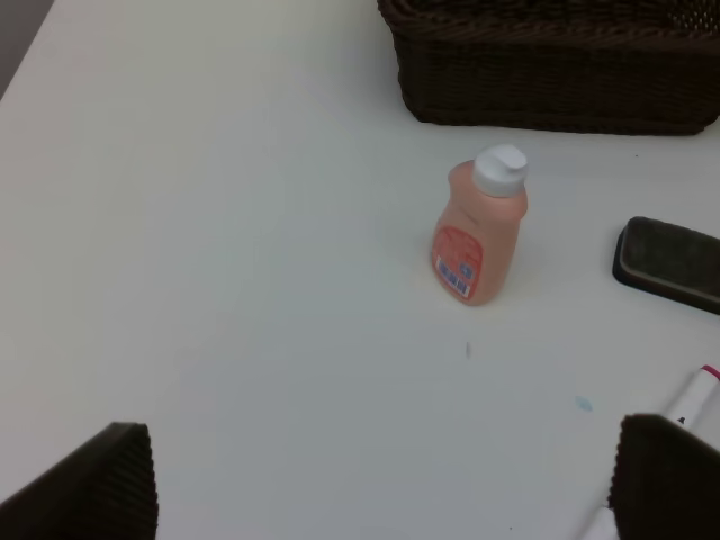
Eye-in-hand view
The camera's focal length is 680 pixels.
Between the pink bottle located at column 480, row 235 and point column 307, row 240, how much farther out is the latter? Answer in a sentence.
Along the viewing axis, point column 307, row 240 lies beyond the pink bottle located at column 480, row 235 by 0.079 metres.

Estimate how far the eraser located at column 669, row 262 lies from the pink bottle located at column 480, row 235 in the physical scene. Answer in a sentence.
A string stretched from the pink bottle located at column 480, row 235 to the eraser located at column 669, row 262 would measure 0.148 metres.

How far from the camera would you say point column 51, row 111 is? Answer in a sentence.
From where the picture was taken, point column 51, row 111 is about 0.495 metres away.

